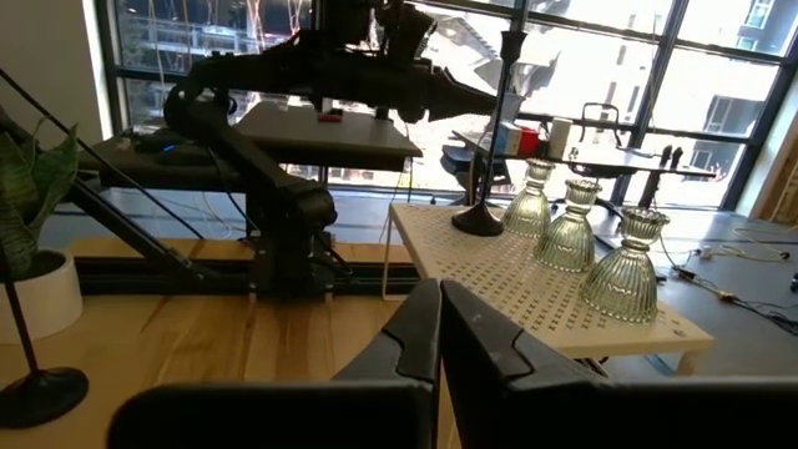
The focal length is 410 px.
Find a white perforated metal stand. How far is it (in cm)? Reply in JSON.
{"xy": [491, 263], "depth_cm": 42.9}
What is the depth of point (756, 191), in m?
4.37
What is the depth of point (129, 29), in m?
2.88
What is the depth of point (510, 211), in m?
0.53
